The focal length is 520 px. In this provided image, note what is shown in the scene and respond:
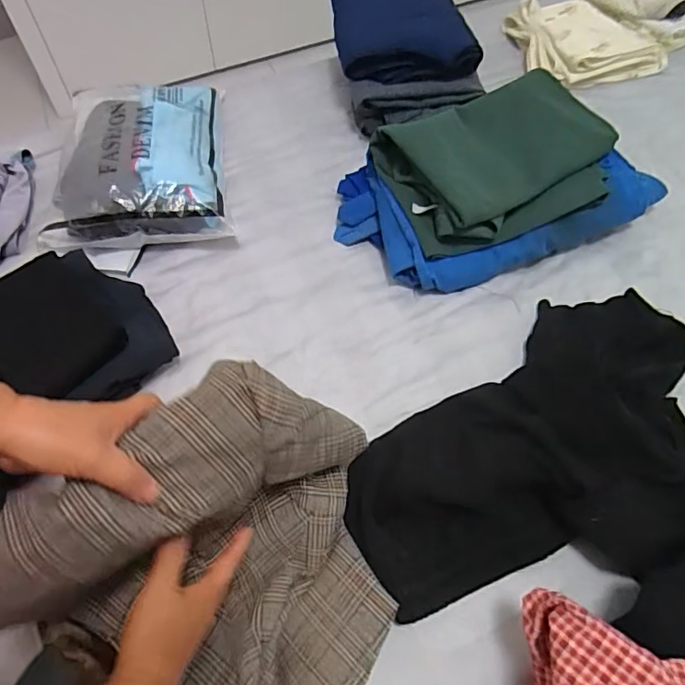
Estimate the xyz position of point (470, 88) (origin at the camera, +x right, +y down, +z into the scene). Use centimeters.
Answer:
(18.2, -37.2, 76.2)

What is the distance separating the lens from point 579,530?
50.6cm

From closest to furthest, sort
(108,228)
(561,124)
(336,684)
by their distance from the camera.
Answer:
(336,684) → (108,228) → (561,124)

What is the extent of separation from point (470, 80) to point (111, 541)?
2.509ft

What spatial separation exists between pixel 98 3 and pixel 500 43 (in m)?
1.16

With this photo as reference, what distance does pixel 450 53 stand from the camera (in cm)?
75.1

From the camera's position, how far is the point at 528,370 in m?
0.56

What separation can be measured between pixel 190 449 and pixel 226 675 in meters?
0.20

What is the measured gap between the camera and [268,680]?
44.7cm

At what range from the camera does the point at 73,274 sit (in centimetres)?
59.2

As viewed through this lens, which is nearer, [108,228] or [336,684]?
[336,684]

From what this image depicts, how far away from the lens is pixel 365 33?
0.85 m

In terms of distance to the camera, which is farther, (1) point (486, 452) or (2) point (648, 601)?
(1) point (486, 452)

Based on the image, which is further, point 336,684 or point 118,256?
point 118,256

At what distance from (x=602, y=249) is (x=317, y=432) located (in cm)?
49.3

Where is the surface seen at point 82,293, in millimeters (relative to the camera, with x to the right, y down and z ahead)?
(-317, -60, 593)

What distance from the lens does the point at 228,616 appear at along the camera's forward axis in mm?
477

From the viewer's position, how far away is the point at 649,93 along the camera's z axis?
89.9cm

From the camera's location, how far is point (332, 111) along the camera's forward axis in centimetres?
84.9

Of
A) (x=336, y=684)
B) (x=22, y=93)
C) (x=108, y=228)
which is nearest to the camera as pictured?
(x=336, y=684)

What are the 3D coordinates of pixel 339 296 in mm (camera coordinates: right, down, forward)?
(-9, -61, 662)

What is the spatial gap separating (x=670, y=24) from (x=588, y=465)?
88.5cm

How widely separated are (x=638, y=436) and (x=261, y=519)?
34.4cm
